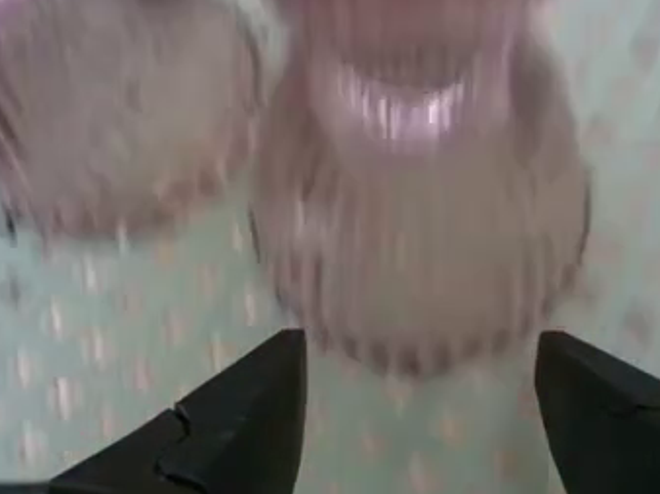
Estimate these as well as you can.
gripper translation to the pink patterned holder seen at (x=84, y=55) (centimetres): 6 left, then 5 up, then 3 forward
